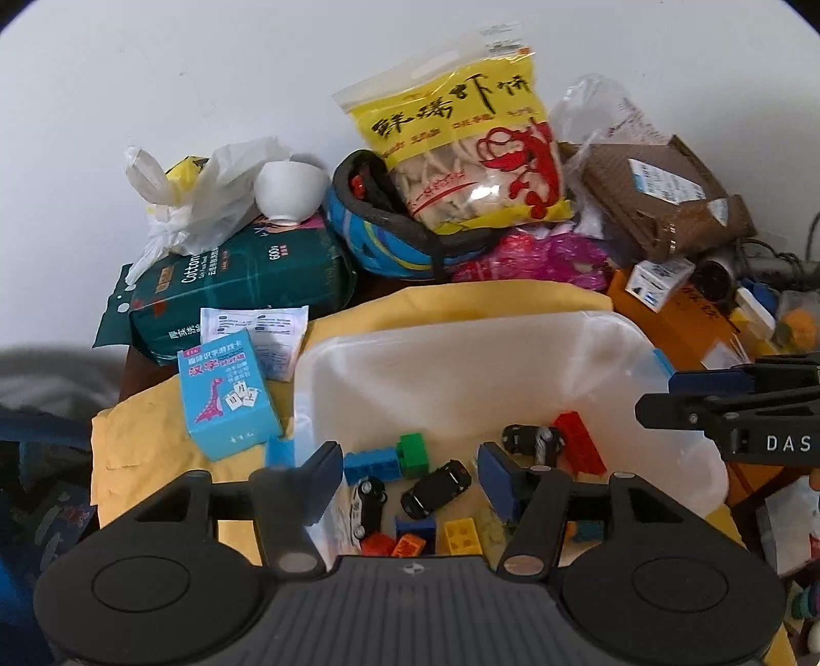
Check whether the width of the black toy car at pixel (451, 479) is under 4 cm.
yes

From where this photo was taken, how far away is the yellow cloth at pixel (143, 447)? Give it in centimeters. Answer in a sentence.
The distance from the camera to the yellow cloth at pixel (143, 447) comes out to 28.7 cm.

